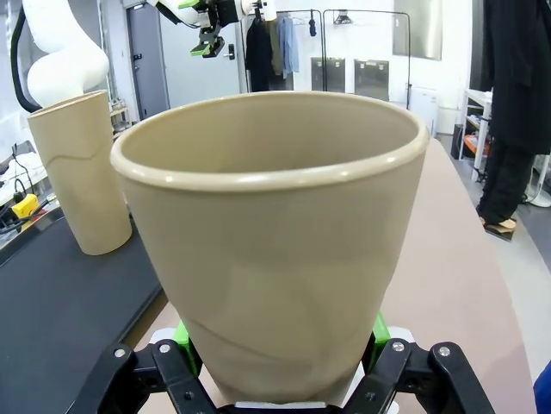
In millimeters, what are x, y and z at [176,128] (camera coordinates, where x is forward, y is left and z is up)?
(99, 35, 29)

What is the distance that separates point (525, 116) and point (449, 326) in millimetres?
1674

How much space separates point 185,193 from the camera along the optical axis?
0.055 meters

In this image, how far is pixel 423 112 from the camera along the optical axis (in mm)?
3167

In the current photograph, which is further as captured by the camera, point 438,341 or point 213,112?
point 438,341

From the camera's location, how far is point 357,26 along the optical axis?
9.884 ft

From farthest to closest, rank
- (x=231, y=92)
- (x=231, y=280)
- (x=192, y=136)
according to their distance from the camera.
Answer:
(x=231, y=92), (x=192, y=136), (x=231, y=280)

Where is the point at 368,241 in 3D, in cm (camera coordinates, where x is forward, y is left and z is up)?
(6.4, -1.9, -0.5)

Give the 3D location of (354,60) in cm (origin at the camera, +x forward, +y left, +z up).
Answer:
(323.7, -85.0, 177.9)

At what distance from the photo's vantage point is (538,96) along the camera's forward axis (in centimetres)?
112.4

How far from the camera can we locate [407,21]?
9.301ft

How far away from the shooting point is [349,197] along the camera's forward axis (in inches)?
2.23

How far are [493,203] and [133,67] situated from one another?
193.31 inches

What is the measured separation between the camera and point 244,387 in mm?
96

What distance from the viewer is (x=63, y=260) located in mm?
279

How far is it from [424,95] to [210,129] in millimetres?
3628

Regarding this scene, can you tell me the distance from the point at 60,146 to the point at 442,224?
382 mm

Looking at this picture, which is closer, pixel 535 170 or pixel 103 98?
pixel 103 98

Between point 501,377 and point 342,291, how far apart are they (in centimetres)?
17.8

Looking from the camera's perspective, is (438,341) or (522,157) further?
(522,157)

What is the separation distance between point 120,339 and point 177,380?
0.444ft

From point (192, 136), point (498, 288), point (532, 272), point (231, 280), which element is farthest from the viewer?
point (532, 272)

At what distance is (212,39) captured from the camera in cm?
49.7
